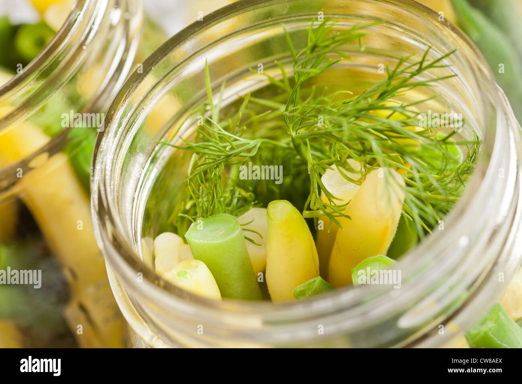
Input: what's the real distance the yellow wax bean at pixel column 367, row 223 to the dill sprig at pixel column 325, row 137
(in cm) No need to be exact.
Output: 2
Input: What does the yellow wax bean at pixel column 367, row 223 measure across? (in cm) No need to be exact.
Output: 1
